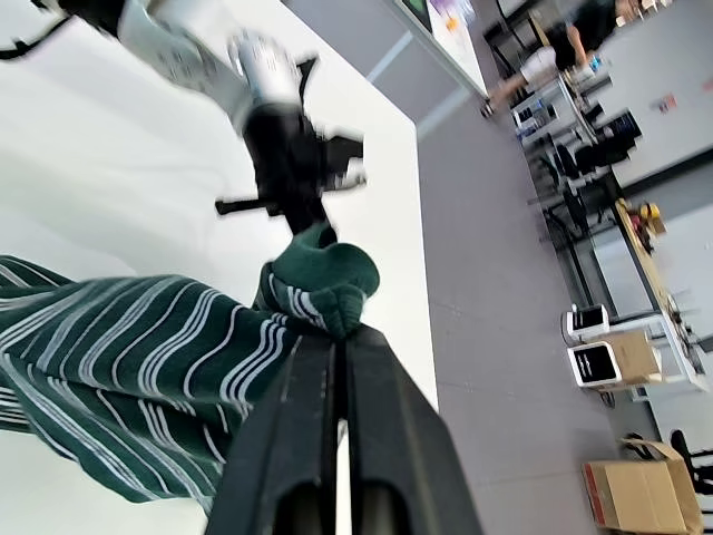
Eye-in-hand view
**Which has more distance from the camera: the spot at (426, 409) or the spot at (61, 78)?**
The spot at (61, 78) is the more distant one.

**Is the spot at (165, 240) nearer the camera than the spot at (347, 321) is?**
No

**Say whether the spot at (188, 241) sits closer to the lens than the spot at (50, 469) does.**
No

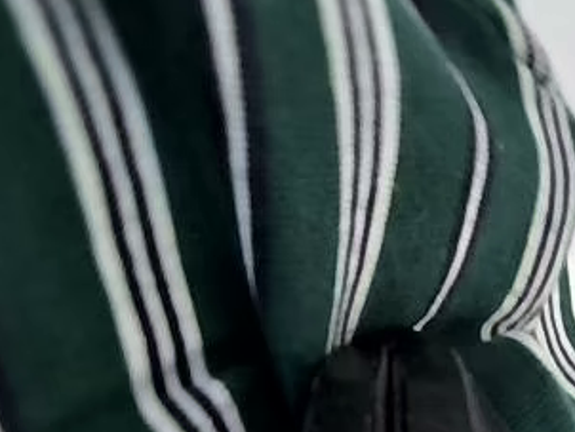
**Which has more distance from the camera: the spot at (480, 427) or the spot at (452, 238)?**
The spot at (452, 238) is the more distant one.

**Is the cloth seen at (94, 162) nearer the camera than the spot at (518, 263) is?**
Yes

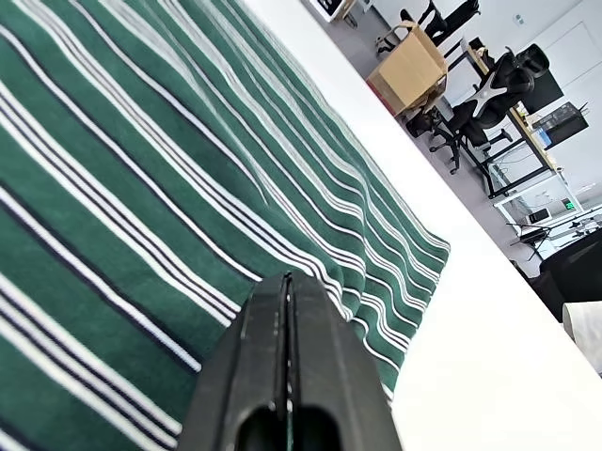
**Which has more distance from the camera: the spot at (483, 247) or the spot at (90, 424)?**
The spot at (483, 247) is the more distant one.

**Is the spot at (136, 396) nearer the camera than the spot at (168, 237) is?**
Yes

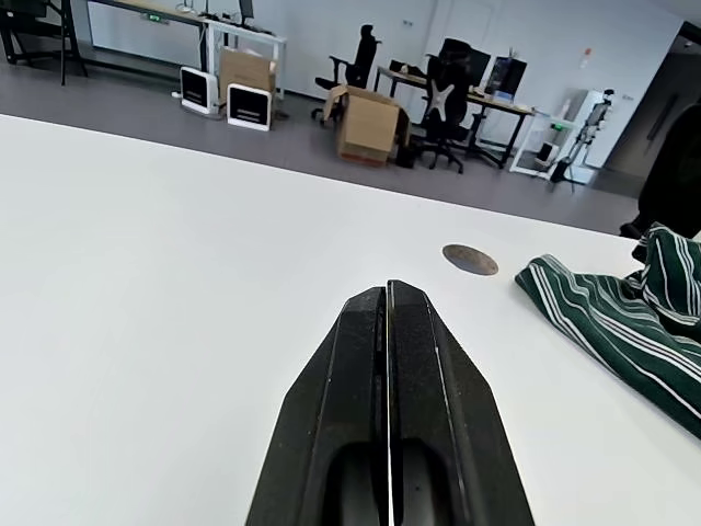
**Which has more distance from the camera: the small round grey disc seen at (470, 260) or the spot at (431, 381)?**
The small round grey disc seen at (470, 260) is the more distant one.

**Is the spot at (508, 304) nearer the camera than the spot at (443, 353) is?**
No

